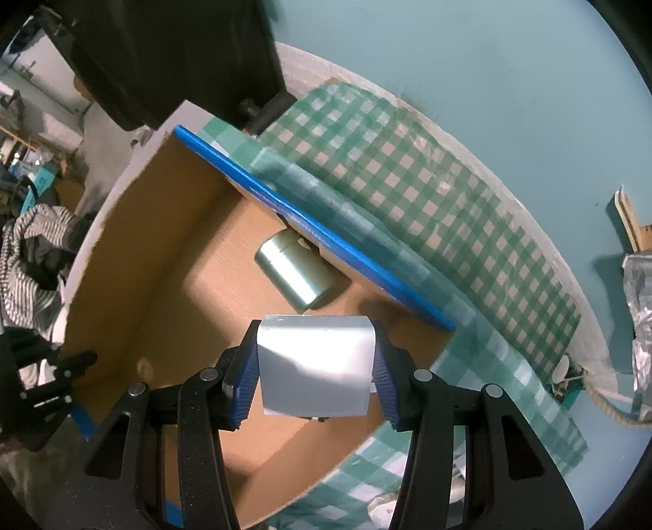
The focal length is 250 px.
Operator: Which one is more distant from the lens: pixel column 484, row 230 or pixel column 224, row 409?
Robot: pixel column 484, row 230
Operator: How far is pixel column 443, row 318 from me, looking through this camera, in cm? Just the number.
Robot: 11.6
Operator: Along the viewing direction, how far away is pixel column 511, row 131, in cm? Just the number.
Robot: 35.6
Operator: Does the camera see pixel column 245, row 308 at a greater distance than pixel column 356, row 151? (Y/N)
Robot: N.
Operator: Can you measure pixel column 443, row 318 to pixel column 224, row 409, in cm? Just the number.
Robot: 10.8
